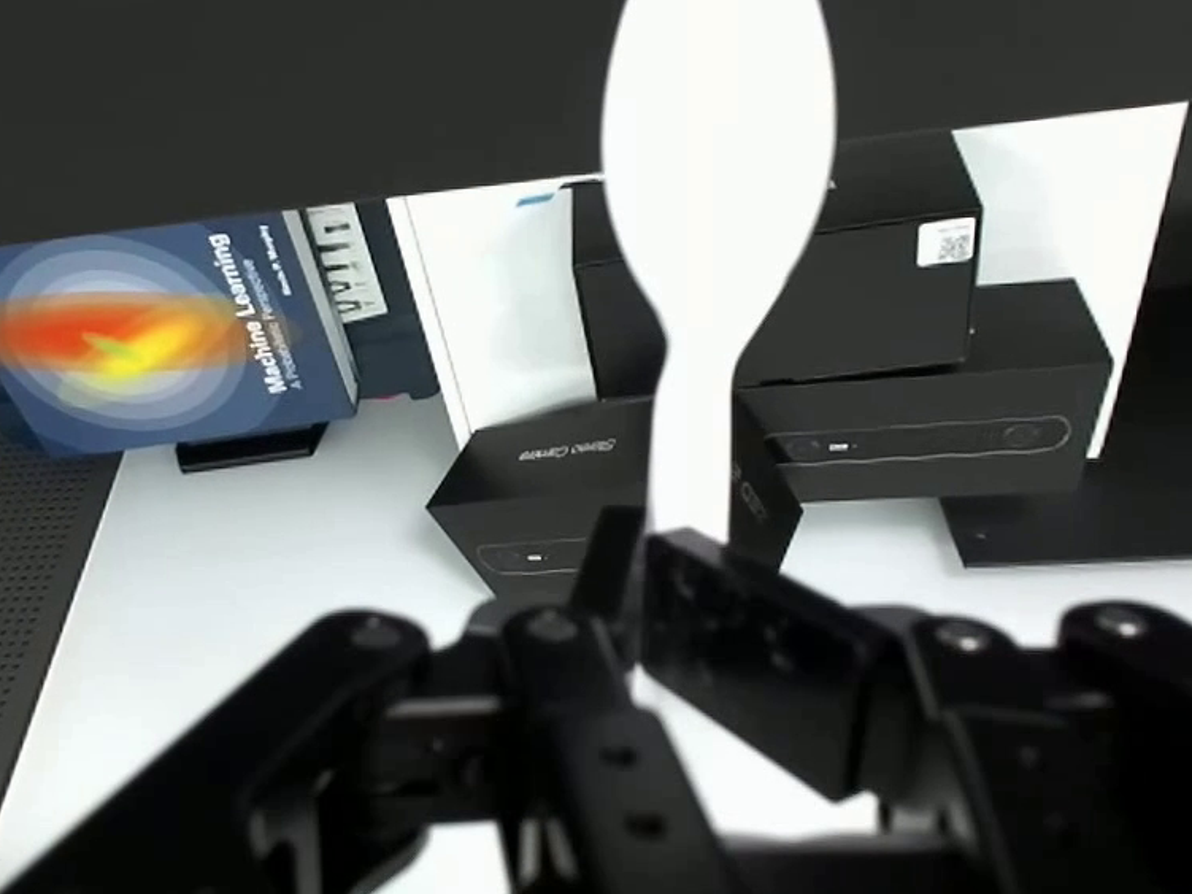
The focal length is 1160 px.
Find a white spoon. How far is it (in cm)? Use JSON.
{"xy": [719, 94], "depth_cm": 18.6}
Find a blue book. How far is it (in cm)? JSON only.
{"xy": [154, 335], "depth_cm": 78.8}
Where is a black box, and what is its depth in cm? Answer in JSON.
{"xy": [973, 431], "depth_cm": 66.8}
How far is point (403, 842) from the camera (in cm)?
12.6
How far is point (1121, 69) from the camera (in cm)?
38.2
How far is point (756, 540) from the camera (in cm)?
67.5
